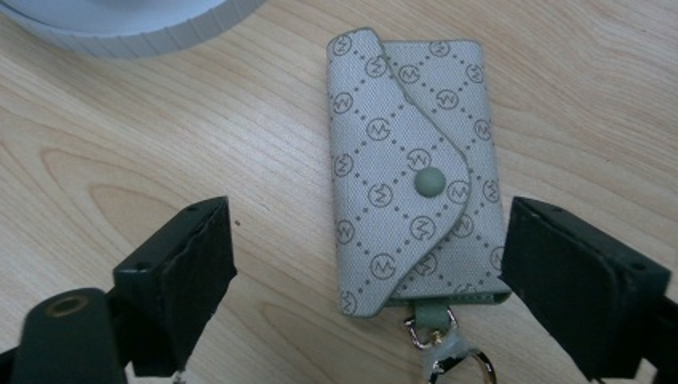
I'm curious how long the little monogram pouch is.
A. 209 mm B. 47 mm C. 22 mm D. 99 mm
Answer: D. 99 mm
How wide must the gripper open to fit around the little monogram pouch?
A. 33 mm B. 10 mm C. 61 mm D. 18 mm
Answer: C. 61 mm
Before I pick it up, is the round snap button wider than 27 mm?
A. Yes B. No
Answer: B. No
